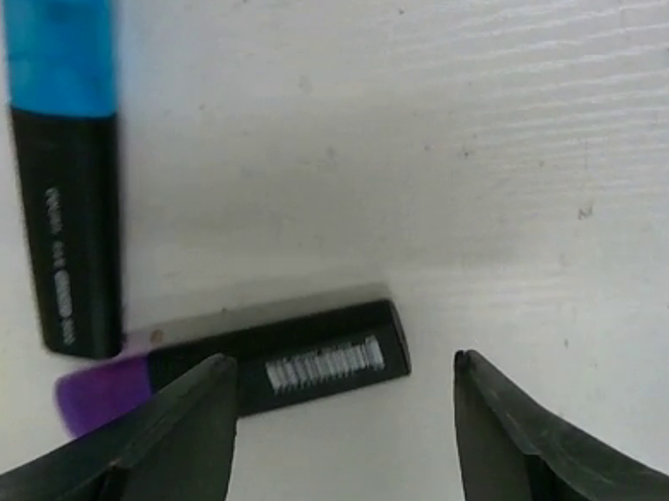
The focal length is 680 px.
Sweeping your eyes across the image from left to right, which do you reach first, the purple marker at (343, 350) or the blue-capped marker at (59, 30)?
the blue-capped marker
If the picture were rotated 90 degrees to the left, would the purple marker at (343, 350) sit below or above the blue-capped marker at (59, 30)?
above
